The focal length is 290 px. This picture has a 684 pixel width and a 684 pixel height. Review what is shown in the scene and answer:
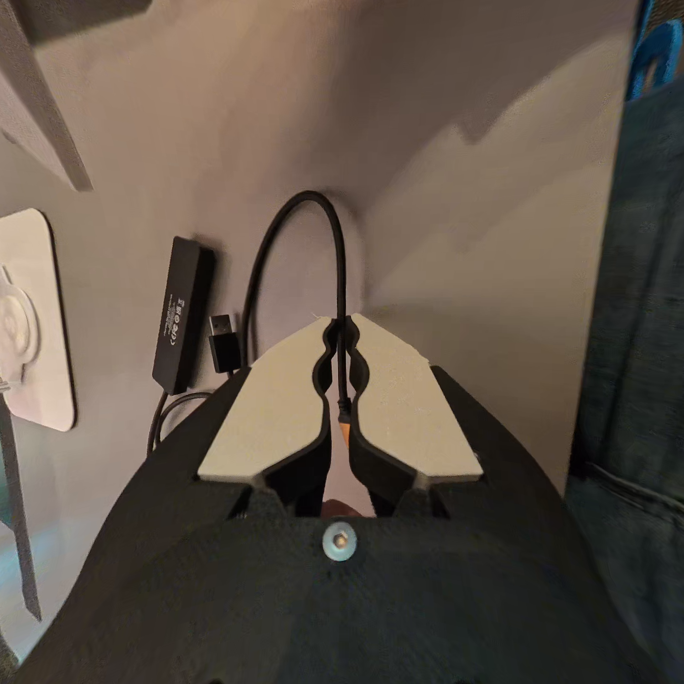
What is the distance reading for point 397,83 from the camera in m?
0.132

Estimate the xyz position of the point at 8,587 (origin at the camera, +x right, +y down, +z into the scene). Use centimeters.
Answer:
(-54.1, 39.8, 46.5)

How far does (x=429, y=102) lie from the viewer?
0.128 meters

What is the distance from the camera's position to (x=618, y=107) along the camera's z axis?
10.2 centimetres

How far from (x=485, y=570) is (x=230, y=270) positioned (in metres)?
0.190

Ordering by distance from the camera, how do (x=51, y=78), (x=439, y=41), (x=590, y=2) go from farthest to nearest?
(x=51, y=78), (x=439, y=41), (x=590, y=2)

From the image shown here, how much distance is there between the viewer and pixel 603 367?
0.152 m

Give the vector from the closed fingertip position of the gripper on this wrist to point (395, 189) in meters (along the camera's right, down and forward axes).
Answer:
(0.026, -0.063, -0.005)

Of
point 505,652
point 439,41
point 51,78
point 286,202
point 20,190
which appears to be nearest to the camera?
point 505,652

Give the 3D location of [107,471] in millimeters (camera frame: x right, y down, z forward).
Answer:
(-233, 129, 285)

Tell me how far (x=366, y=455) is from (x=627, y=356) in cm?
15.8

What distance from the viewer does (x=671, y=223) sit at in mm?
132

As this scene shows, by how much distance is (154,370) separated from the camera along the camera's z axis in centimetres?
21.7

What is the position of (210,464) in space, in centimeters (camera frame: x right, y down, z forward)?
(-3.0, 2.8, 6.5)

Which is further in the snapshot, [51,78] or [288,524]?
[51,78]

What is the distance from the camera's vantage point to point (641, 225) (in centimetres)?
14.0

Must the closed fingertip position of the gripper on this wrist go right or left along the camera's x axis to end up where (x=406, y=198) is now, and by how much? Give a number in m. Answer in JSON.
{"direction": "right", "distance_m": 0.031}

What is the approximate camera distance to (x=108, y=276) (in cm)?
24.4

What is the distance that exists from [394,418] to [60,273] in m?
0.359

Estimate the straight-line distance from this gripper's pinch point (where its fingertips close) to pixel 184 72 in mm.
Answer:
195

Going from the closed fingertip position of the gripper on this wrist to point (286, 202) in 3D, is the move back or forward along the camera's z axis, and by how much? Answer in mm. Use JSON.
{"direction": "forward", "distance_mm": 21}

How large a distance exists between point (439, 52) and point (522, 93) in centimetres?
4.1

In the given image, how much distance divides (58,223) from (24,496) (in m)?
0.374

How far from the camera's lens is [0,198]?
310 millimetres

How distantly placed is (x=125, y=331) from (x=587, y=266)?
310mm

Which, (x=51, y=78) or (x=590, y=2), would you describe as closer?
(x=590, y=2)
